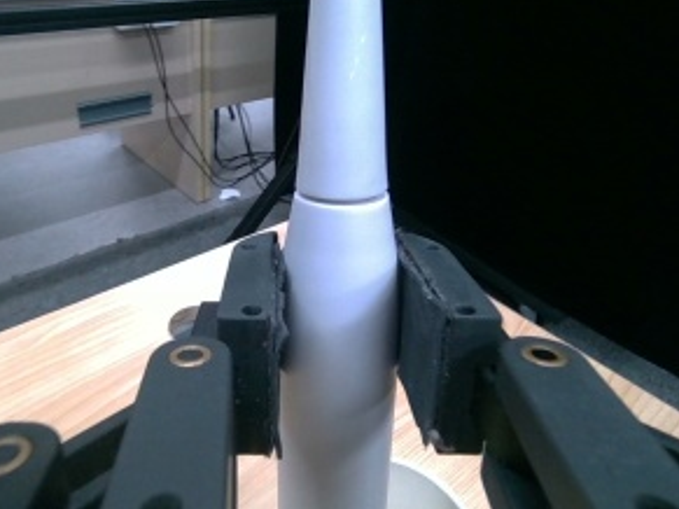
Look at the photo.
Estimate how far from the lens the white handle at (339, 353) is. Estimated at 9.5 cm.
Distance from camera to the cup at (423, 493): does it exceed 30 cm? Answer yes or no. no
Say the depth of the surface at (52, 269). Approximately 128.2 cm.
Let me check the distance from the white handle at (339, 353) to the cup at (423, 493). The distance is about 17.2 cm.
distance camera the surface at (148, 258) Somewhere near 139.7 cm.
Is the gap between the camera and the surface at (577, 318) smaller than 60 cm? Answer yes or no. no
